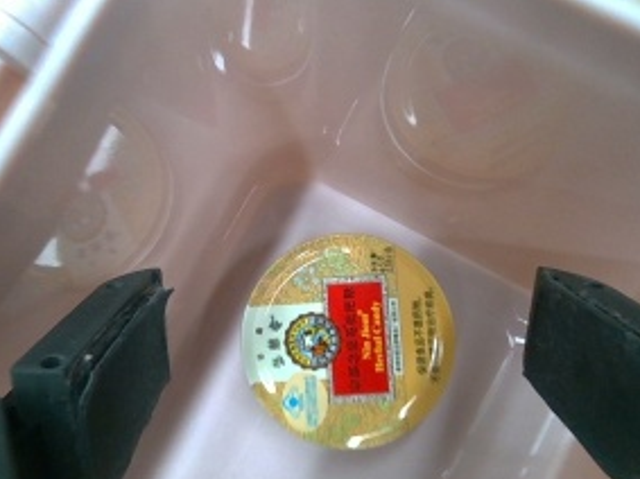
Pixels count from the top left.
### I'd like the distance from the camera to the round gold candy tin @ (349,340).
16.3 centimetres

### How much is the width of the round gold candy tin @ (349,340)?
7.0 centimetres

